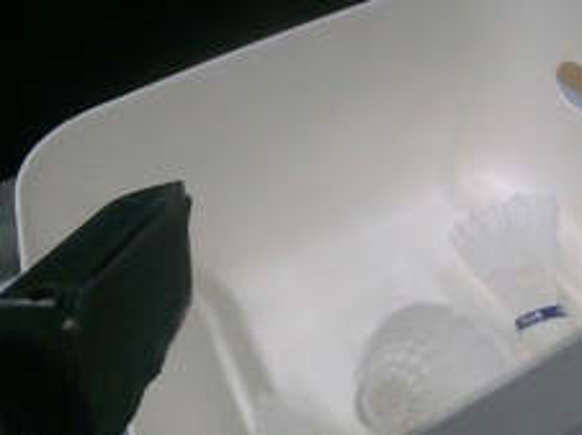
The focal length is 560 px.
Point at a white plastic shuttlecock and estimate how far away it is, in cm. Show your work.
Position in the image: (433, 359)
Edge pixels: (358, 397), (478, 327)
Apparent span = √((478 − 358)² + (397 − 327)²) = 139 px
Real span ≈ 7.5 cm
Distance = focal length × real span ÷ apparent span = 560 × 7.5 ÷ 139 = 30.2 cm
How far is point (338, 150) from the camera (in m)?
0.319
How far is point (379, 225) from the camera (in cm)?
36.0
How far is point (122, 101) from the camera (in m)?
0.237
